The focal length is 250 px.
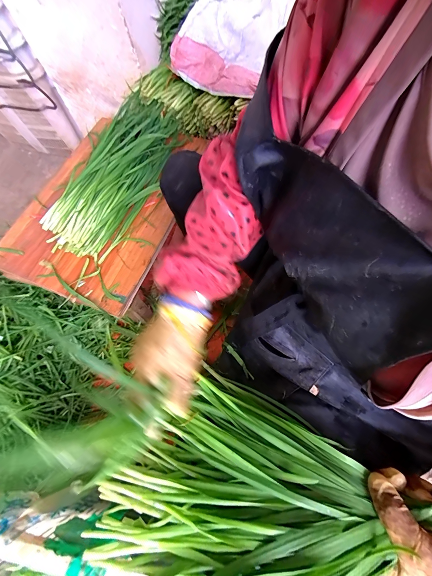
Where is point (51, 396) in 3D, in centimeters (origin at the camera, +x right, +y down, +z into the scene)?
(-43.0, 28.3, 65.2)

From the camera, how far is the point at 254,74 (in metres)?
0.57

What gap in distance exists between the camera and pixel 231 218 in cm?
30.9

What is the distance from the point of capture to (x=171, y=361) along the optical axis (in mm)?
265

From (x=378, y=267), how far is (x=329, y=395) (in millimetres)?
227

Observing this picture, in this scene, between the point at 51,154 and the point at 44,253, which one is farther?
the point at 51,154

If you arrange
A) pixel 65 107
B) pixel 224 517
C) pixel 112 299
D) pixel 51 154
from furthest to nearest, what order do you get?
pixel 51 154 → pixel 65 107 → pixel 112 299 → pixel 224 517

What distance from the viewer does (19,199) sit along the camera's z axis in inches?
41.93

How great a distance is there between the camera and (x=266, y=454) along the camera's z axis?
275 millimetres

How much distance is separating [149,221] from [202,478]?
513mm

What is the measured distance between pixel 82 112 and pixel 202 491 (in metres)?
1.09

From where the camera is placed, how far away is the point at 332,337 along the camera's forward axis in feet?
0.82

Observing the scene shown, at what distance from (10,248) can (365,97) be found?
718mm

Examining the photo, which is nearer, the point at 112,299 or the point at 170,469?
the point at 170,469

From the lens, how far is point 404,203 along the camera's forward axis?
170 millimetres

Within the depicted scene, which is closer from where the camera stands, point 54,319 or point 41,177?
point 54,319

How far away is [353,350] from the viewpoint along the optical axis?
22.8 centimetres

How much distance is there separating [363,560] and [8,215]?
1369mm

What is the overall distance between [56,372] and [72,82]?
863 millimetres

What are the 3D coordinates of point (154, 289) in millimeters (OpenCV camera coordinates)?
(-194, 6, 782)

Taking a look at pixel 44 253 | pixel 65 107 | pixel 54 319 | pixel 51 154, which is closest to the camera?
pixel 44 253

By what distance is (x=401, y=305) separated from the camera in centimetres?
18.1

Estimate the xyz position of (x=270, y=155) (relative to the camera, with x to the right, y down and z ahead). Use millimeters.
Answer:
(53, -130, 245)
